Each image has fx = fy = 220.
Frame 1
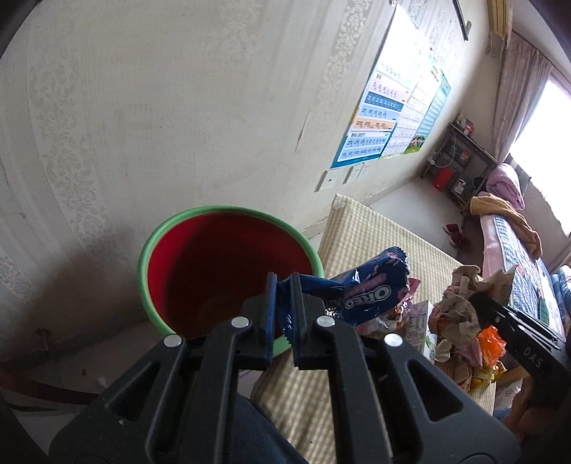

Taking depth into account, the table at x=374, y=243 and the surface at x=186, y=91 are 43.3 cm apart.
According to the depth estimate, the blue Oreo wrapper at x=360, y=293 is 15.3 cm from the camera.
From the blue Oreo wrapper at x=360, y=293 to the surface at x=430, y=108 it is 135.6 cm.
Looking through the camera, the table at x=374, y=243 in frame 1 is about 41.9 cm away.
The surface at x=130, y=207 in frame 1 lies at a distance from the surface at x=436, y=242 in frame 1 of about 171.2 cm.
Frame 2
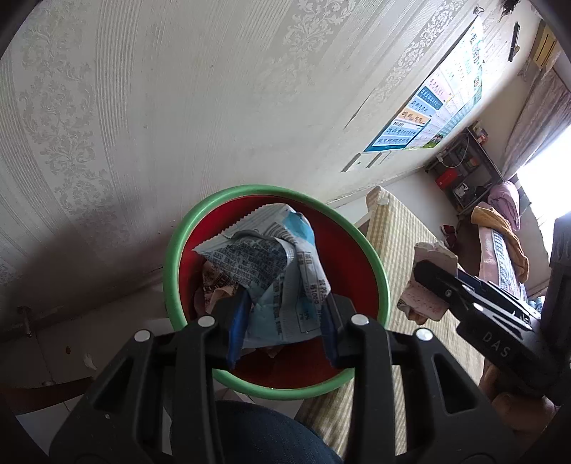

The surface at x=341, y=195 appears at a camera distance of 94.6 cm.
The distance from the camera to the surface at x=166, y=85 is 15.7 cm.
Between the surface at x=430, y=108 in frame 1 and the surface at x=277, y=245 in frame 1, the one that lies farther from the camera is the surface at x=430, y=108 in frame 1.
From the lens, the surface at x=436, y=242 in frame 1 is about 131.3 cm away.
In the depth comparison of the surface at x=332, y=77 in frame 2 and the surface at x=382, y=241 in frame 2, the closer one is the surface at x=332, y=77 in frame 2.
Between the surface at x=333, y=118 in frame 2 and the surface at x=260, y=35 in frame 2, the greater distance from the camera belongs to the surface at x=333, y=118 in frame 2.
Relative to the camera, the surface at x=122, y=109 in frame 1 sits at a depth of 20.5 cm.
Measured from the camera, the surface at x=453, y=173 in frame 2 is 184.7 cm away.
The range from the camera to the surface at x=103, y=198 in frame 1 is 26.9 cm.
